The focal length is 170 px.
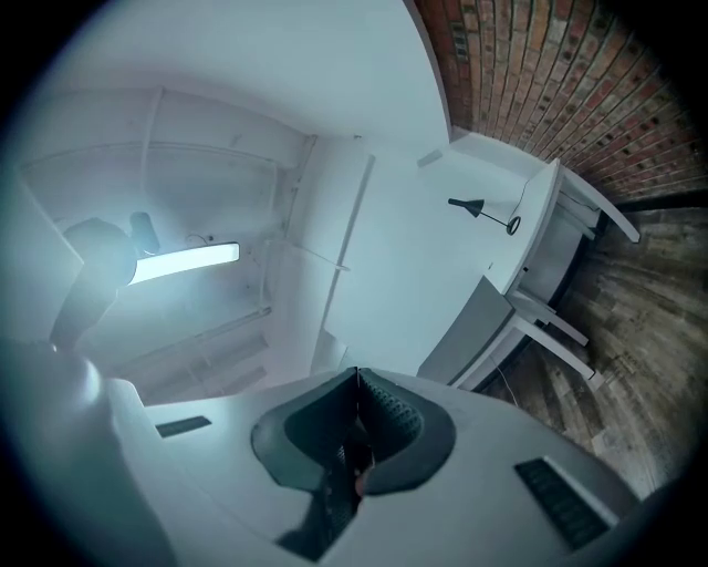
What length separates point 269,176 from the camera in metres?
1.55

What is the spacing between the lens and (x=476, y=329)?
776 mm

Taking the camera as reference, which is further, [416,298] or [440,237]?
[416,298]

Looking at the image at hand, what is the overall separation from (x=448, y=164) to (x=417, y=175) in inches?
10.54

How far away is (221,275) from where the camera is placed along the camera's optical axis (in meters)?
1.85

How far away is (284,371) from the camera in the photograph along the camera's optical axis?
3225 mm

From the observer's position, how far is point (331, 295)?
6.522 ft

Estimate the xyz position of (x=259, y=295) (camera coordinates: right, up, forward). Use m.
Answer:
(-1.686, -0.167, 2.550)

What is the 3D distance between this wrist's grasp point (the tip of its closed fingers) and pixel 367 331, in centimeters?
181.1

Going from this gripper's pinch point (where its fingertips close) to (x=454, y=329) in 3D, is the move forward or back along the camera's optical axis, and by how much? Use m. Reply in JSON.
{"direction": "forward", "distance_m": 1.097}

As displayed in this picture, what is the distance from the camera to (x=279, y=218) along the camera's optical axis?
199.3 centimetres

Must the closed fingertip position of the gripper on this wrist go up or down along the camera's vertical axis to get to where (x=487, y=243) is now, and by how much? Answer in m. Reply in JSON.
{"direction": "up", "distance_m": 0.373}

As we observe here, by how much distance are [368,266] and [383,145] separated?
43.79 inches

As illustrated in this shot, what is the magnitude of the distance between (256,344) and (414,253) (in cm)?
356.0

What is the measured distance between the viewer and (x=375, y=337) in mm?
1813

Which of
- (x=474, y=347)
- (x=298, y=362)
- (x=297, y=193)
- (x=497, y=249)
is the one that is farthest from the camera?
(x=298, y=362)

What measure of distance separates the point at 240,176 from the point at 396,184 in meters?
1.54

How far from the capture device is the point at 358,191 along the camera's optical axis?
1455 millimetres

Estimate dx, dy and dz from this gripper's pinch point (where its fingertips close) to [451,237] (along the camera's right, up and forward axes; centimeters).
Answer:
(73.7, 43.1, 109.4)

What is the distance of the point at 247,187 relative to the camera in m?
1.42

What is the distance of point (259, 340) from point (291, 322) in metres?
1.35

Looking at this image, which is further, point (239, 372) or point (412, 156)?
point (239, 372)

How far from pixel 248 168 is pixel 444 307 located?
7.628 ft

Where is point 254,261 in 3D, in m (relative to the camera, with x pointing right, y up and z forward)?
(-1.519, 0.337, 2.172)

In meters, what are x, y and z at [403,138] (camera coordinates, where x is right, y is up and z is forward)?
(0.345, 1.166, 1.056)

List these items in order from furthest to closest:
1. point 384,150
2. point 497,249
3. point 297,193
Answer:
point 297,193
point 384,150
point 497,249

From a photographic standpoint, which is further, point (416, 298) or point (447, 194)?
point (416, 298)
